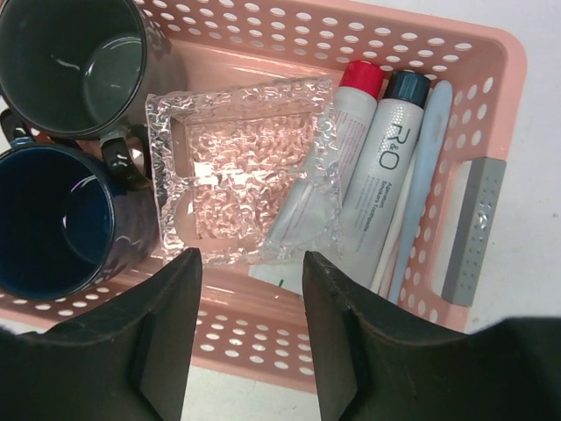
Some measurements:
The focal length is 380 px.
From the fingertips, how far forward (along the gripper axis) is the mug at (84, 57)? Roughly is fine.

around 0.17m

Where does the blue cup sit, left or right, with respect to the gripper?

left

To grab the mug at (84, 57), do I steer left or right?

left

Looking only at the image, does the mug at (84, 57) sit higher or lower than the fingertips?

higher

